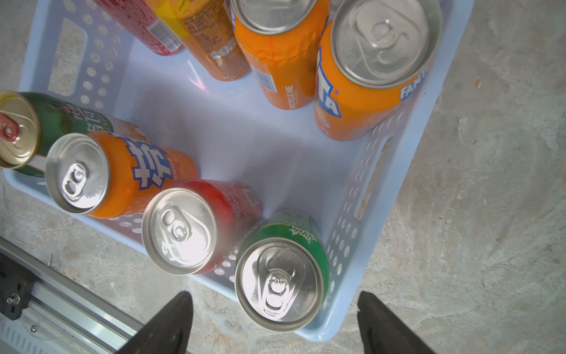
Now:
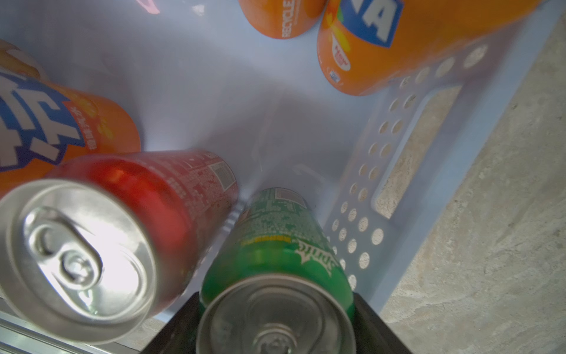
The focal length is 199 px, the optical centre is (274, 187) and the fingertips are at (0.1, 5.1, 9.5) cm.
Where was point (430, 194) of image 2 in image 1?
[379, 200]
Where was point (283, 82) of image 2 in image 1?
[292, 135]
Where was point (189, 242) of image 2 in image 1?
[232, 226]
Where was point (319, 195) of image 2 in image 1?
[325, 214]
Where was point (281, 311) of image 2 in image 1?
[282, 262]
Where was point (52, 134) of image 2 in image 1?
[160, 171]
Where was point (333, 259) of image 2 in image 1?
[313, 237]
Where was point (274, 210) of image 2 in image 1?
[282, 215]
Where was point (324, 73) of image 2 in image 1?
[319, 128]
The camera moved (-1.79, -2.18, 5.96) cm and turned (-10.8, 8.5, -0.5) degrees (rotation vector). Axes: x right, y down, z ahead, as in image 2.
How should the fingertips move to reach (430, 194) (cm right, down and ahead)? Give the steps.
Match in image 1: (379, 200)
Lens distortion: small
Without the rotation = (379, 200) rotated by (10.8, -8.5, 0.5) degrees = (344, 163)
Parallax in x = 344 - 430 = -86 px
Pixels from centre = 344 - 274 = 70 px
Depth = (focal length × move right - pixels from centre × move ahead) / parallax = (199 × (-1.79) - 70 × 5.96) / (-86) = (-356.21 - 417.2) / (-86) = -773.41 / (-86) = 9.0 cm
Right of the camera = (x - centre x) × depth / focal length = (430 - 274) × 9.0 / 199 = 7.1 cm
Down from the camera = (y - centre y) × depth / focal length = (194 - 187) × 9.0 / 199 = 0.3 cm
From the fingertips = (right, down, depth) - fingertips = (7.1, 0.3, 9.0) - (0.1, 5.1, 9.5) = (7.0, -4.8, -0.5) cm
Would closing now pinch that exact spot? no
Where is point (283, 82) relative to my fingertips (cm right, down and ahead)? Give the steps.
Match in image 1: (292, 135)
Lens distortion: small
Without the rotation = (292, 135) rotated by (10.8, -8.5, 0.5) degrees = (263, 93)
Parallax in x = 263 - 283 = -20 px
Pixels from centre = 263 - 274 = -11 px
Depth = (focal length × move right - pixels from centre × move ahead) / parallax = (199 × (-1.79) - (-11) × 5.96) / (-20) = (-356.21 - (-65.56)) / (-20) = -290.65 / (-20) = 14.5 cm
Right of the camera ≈ 0.7 cm
Down from the camera ≈ -7.2 cm
From the fingertips = (right, down, depth) - fingertips = (0.7, -7.2, 14.5) - (0.1, 5.1, 9.5) = (0.6, -12.3, 5.0) cm
Would closing now pinch that exact spot? no
